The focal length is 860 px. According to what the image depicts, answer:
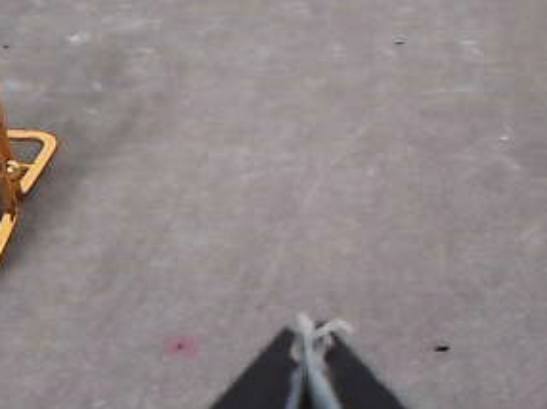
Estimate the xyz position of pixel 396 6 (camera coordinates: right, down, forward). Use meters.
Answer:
(0.076, -0.122, 0.525)

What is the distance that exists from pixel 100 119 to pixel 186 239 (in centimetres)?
10.9

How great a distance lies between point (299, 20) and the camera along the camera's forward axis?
0.513m

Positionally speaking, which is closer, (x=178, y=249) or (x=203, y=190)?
(x=178, y=249)

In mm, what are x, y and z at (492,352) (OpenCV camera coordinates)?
(73, 50, 286)

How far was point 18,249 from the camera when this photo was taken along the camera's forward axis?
0.343 m

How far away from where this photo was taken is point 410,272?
32.1cm

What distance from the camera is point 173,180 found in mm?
378

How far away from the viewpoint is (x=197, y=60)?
47.3 cm

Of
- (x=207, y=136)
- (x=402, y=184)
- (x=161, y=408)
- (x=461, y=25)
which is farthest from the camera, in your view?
(x=461, y=25)

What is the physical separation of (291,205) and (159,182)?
0.199 feet

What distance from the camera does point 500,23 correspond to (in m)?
0.499

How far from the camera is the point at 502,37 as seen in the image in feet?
1.589

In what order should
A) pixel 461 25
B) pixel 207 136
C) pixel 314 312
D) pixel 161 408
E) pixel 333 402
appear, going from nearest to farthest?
pixel 333 402, pixel 161 408, pixel 314 312, pixel 207 136, pixel 461 25

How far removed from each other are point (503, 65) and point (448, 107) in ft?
0.189

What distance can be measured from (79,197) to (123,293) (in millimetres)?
67

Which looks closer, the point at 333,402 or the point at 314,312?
the point at 333,402

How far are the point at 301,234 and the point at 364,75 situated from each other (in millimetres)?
141

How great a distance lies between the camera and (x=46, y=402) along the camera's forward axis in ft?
0.913

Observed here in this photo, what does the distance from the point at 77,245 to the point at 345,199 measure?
0.110 m

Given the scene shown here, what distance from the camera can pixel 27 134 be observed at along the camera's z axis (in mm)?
409

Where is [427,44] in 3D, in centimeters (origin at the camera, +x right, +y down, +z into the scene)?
(8.7, -9.0, 48.0)

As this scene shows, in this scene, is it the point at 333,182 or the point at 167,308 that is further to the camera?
the point at 333,182
